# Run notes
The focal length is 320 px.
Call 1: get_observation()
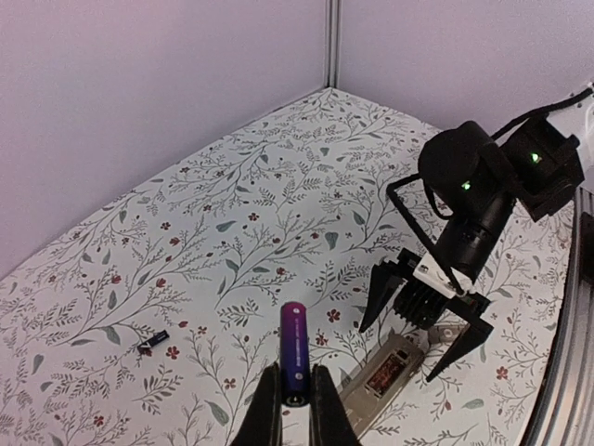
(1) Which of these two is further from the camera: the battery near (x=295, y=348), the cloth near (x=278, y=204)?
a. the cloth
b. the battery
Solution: a
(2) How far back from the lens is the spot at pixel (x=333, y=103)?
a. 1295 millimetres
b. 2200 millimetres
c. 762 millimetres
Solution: c
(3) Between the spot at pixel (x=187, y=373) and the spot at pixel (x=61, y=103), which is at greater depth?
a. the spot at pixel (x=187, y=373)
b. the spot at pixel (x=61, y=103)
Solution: b
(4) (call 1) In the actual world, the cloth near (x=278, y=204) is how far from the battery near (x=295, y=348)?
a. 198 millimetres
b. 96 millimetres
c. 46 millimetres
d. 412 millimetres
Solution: d
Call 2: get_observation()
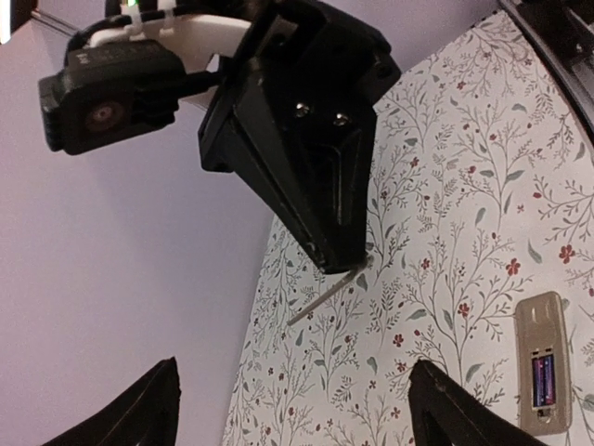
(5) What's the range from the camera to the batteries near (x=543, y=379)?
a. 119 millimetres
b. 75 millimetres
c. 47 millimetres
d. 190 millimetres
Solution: d
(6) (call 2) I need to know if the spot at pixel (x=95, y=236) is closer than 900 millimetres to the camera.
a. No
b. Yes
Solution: b
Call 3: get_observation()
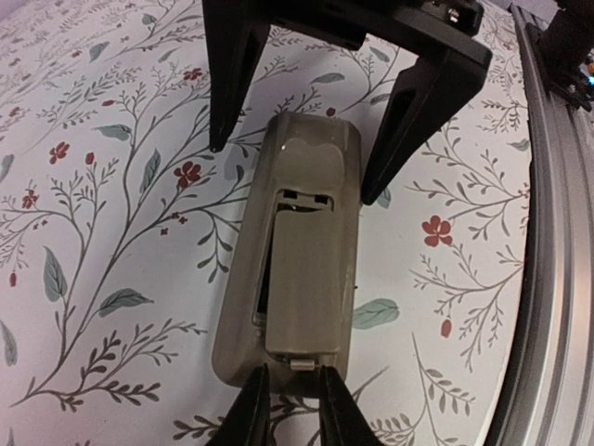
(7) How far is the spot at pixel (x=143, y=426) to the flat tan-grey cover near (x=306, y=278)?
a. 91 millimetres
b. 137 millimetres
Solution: a
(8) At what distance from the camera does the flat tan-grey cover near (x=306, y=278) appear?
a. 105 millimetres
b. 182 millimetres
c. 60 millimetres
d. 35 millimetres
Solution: a
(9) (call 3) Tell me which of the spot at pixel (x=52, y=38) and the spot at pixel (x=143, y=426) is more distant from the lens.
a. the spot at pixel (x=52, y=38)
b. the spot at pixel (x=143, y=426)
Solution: a
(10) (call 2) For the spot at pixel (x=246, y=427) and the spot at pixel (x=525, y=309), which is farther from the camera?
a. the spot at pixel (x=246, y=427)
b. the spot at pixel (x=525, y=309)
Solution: a
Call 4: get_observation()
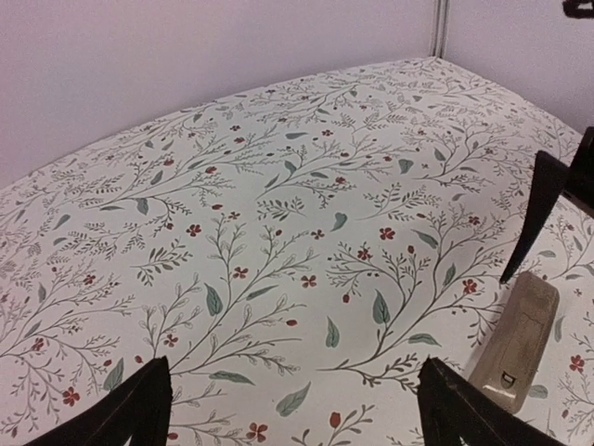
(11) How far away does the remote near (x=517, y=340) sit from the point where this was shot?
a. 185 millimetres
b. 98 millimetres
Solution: a
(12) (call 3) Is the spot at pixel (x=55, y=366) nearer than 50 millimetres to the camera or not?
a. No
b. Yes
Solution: a
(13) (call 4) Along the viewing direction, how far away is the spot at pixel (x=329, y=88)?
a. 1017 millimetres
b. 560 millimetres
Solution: b
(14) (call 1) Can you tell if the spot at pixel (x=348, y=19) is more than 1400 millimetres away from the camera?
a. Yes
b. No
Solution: b
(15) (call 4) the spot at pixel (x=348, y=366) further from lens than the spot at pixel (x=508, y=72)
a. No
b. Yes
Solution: a
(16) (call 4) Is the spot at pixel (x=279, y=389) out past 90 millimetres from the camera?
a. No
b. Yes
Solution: b
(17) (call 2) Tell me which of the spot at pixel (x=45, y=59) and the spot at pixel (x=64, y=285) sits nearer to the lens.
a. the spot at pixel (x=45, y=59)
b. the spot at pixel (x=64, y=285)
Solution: b
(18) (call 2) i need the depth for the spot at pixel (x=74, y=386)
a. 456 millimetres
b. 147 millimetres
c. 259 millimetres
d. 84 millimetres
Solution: a
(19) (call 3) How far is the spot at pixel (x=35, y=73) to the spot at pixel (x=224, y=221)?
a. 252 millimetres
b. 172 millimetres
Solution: a
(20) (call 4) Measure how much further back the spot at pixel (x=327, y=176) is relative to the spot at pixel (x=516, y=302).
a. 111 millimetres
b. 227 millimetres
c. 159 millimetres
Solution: c
